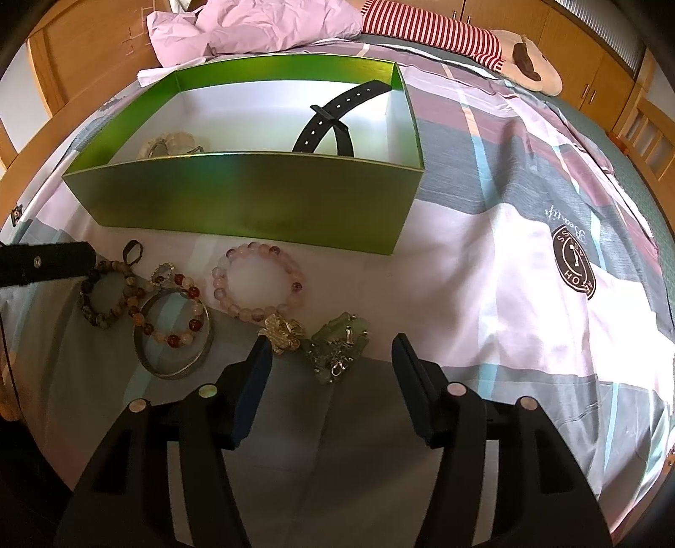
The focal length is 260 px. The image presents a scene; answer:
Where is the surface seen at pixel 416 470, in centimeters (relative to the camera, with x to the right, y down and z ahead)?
(4.4, 10.6, 10.5)

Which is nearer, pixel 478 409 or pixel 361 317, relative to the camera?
pixel 478 409

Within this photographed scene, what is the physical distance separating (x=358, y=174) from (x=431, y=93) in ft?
1.156

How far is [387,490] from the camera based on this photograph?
0.100m

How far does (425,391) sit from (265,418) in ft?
0.286

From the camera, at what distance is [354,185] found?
0.119m

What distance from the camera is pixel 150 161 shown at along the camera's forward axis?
10.9cm

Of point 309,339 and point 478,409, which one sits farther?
point 309,339

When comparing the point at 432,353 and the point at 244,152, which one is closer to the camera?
the point at 244,152

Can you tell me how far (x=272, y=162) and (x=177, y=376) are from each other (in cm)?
13.0

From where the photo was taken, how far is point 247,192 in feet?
0.429

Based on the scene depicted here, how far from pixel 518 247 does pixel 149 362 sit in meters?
0.275

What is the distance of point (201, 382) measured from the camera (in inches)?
4.91

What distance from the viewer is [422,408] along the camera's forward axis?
0.073 m

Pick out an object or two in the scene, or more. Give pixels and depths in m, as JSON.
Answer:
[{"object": "green box", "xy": [254, 197], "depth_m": 0.134}, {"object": "green pendant", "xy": [337, 343], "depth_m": 0.134}, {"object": "bedspread", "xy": [484, 269], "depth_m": 0.153}]

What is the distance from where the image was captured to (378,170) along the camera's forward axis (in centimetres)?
10.9

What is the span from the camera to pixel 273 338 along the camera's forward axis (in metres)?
0.134

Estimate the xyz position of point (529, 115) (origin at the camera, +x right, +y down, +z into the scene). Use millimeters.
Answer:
(375, -305, 320)
